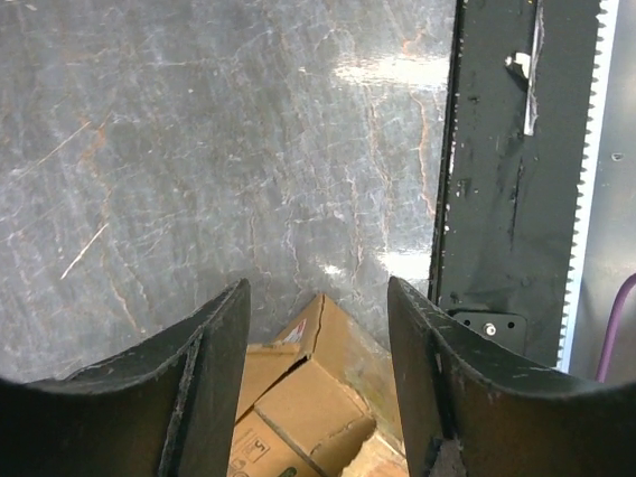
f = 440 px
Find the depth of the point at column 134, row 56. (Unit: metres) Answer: Roughly 0.369 metres.
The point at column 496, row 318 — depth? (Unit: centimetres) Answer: It's roughly 39.1 centimetres from the lens.
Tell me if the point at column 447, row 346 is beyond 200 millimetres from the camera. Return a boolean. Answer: false
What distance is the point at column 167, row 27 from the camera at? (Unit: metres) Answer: I'd estimate 0.365 metres.
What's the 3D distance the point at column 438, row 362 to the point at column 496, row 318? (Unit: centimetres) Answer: Estimated: 33.8 centimetres.
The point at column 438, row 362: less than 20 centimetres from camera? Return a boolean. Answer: true
